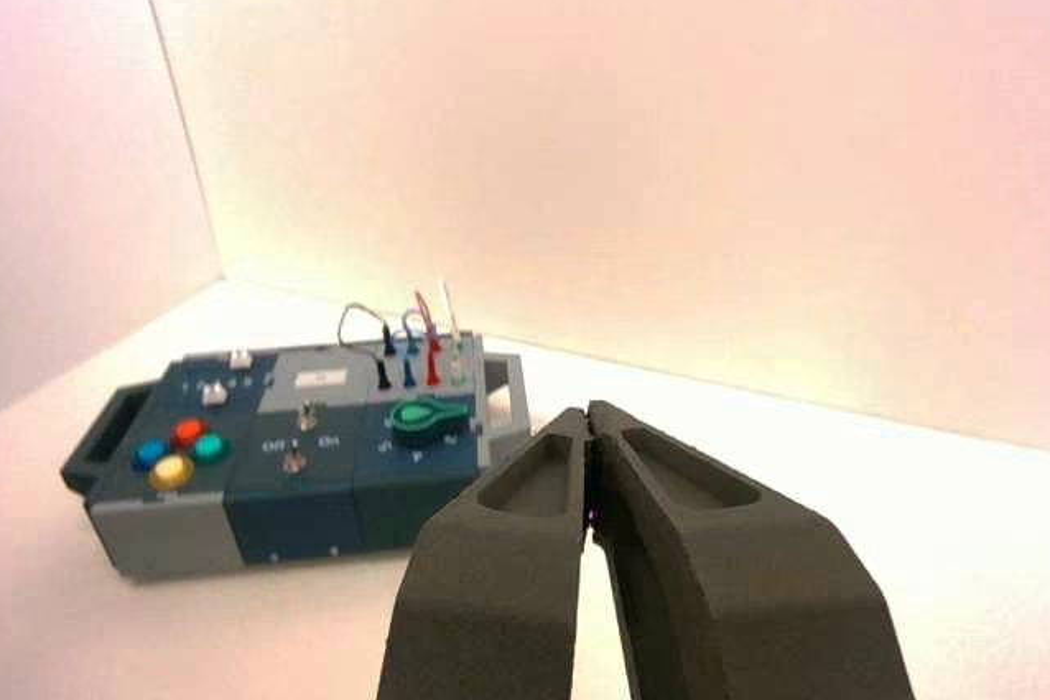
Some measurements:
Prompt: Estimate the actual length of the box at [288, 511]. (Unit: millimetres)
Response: 386

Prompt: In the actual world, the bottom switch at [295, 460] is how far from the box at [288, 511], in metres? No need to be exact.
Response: 0.04

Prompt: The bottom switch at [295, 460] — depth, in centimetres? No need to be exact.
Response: 58

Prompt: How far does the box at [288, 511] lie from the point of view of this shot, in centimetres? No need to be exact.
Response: 55

